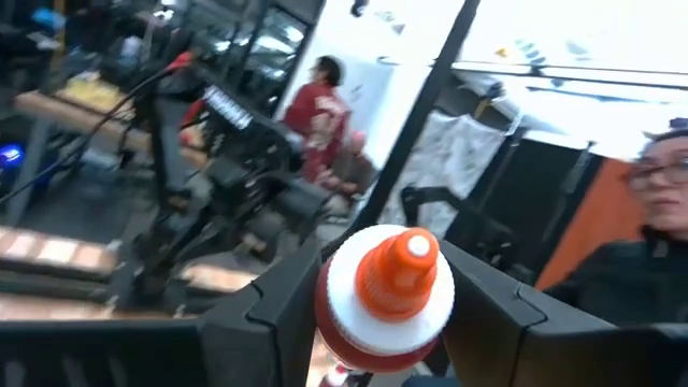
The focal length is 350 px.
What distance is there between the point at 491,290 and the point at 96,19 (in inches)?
155.06

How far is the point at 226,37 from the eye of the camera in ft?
12.944

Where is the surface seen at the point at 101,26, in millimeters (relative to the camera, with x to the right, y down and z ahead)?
(-2135, -1488, 3001)

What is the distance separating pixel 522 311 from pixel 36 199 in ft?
8.728

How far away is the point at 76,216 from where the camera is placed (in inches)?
78.99

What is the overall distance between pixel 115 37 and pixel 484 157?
3.214 m

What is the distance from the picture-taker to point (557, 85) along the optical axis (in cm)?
323.2

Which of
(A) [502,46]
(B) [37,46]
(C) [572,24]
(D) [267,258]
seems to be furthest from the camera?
(A) [502,46]

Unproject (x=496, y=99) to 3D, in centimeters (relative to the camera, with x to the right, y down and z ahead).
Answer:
(151.9, -99.1, 351.6)

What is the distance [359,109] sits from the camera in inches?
189.30

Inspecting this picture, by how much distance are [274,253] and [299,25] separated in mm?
4585

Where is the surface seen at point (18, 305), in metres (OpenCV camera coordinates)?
(-0.485, 0.161, 0.511)

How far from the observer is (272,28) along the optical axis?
4.246 metres

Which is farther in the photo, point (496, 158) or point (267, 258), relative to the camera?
point (496, 158)

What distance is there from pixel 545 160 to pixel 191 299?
225.5 centimetres

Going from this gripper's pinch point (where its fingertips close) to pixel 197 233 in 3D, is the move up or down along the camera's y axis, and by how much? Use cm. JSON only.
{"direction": "down", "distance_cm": 3.3}

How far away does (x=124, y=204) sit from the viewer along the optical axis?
94.02 inches

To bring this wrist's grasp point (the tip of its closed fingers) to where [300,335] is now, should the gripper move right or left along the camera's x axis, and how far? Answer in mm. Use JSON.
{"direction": "left", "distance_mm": 21}

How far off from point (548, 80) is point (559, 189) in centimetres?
167.3

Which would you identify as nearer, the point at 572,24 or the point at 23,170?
the point at 23,170

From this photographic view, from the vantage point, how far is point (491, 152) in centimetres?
267.8

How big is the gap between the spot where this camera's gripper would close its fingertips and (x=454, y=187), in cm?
287.9

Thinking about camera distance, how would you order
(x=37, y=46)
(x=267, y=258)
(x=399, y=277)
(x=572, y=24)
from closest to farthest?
(x=399, y=277) → (x=267, y=258) → (x=37, y=46) → (x=572, y=24)

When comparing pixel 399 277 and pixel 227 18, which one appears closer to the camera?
pixel 399 277

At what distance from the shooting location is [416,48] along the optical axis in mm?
4608

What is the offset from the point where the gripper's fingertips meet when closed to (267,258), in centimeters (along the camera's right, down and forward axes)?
(-12.0, 6.6, 37.1)

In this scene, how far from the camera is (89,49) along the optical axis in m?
2.618
